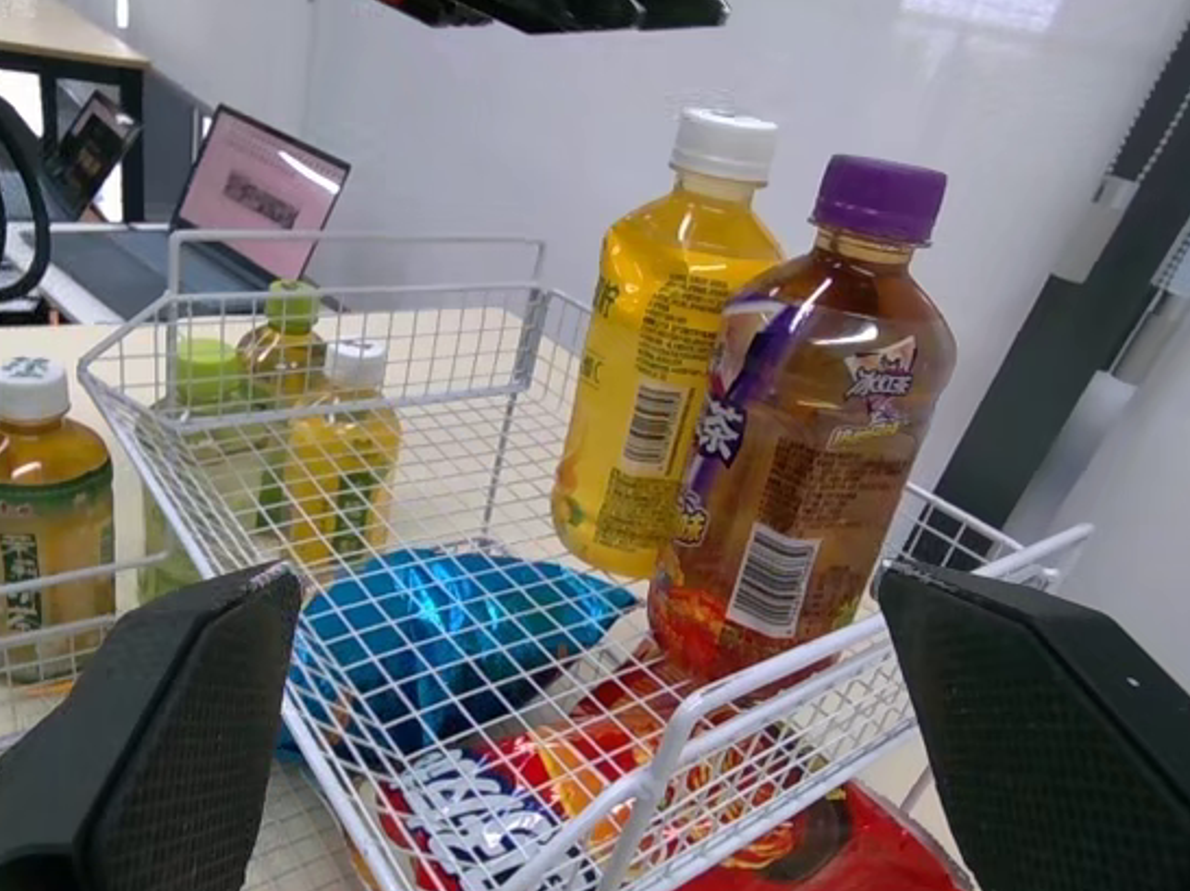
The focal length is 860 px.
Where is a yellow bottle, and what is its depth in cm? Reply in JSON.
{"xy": [687, 249], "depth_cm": 25.8}
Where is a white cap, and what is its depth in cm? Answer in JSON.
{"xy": [715, 144], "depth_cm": 25.2}
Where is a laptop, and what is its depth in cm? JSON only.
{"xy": [256, 168], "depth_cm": 127.4}
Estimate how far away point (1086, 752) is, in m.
0.07
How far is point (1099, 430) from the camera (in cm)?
66.5
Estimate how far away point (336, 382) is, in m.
0.41
